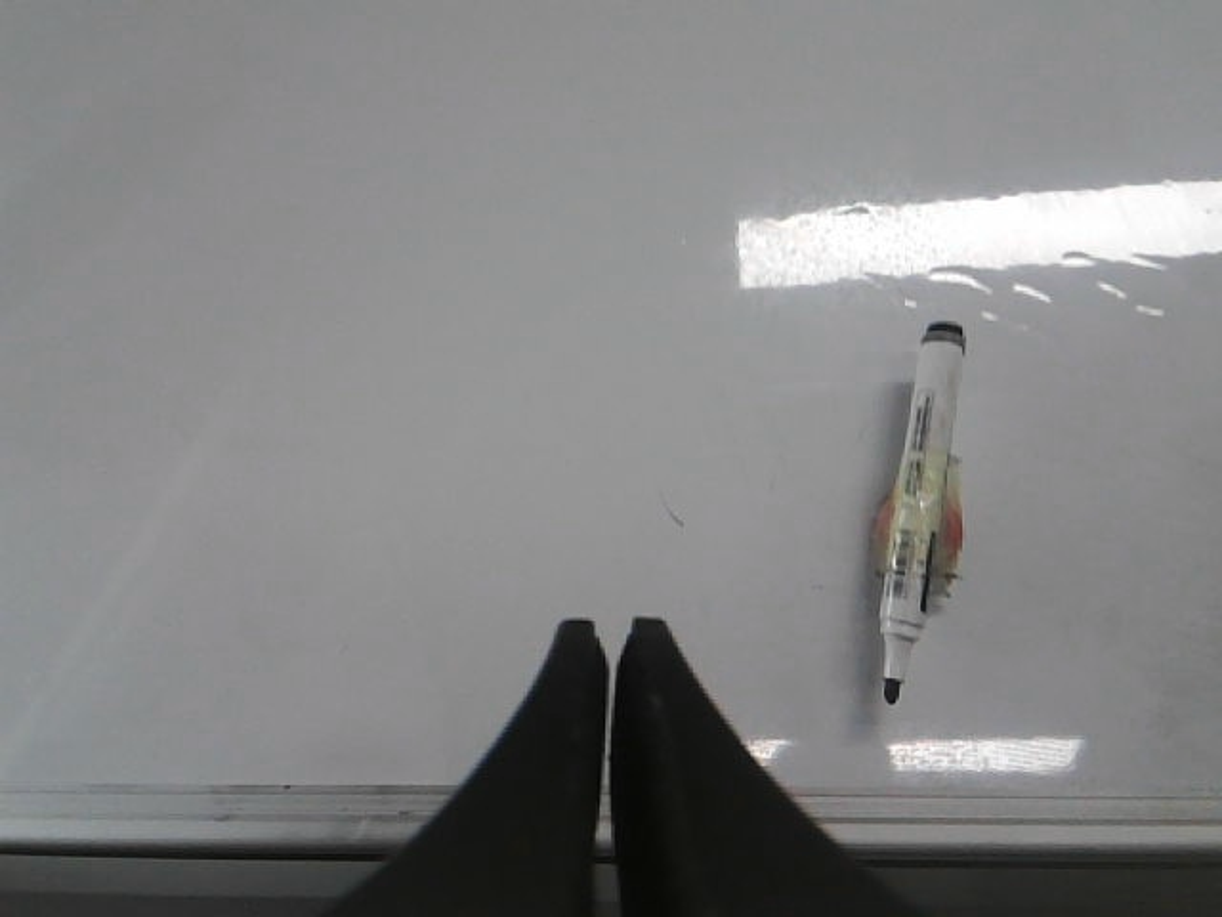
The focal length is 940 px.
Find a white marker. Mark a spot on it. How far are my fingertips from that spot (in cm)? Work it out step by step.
Where the fingertips would meet: at (608, 688), depth ≈ 11.6 cm
White marker: at (919, 497), depth ≈ 32.6 cm
Ahead = object depth − fingertip depth = 32.6 − 11.6 = 21.0 cm
Right of the fingertips ≈ 10.6 cm
Down from the fingertips ≈ -0.6 cm
Straight-line distance = √(ahead² + right² + down²) = √(21.0² + 10.6² + (-0.6)²) = 23.5 cm
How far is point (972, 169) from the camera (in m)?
0.402
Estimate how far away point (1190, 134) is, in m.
0.404
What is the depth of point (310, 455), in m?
0.362
